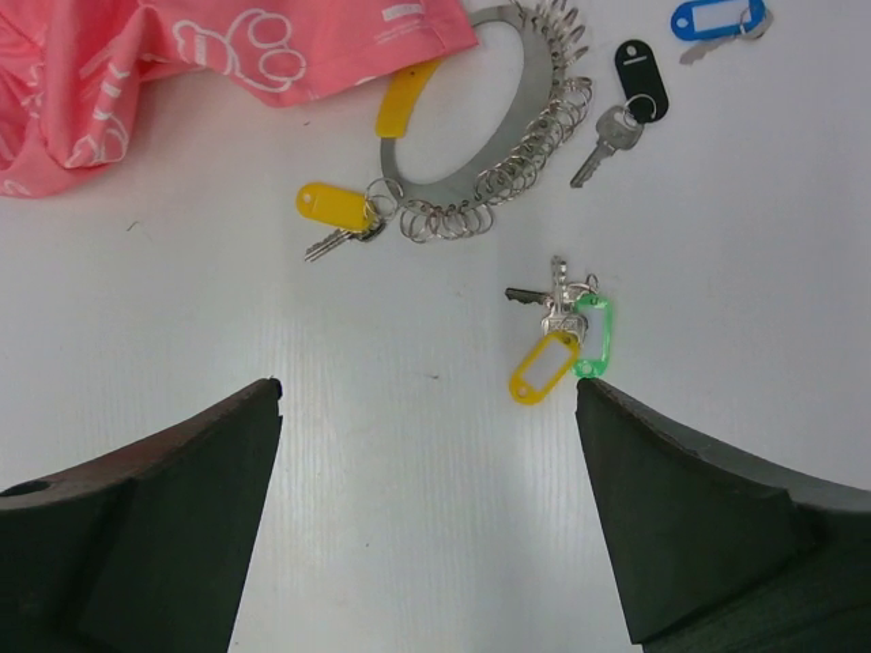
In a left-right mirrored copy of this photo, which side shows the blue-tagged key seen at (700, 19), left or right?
left

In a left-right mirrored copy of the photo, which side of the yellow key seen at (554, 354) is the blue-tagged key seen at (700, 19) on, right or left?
left

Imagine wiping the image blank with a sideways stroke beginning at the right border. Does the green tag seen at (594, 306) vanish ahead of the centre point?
yes

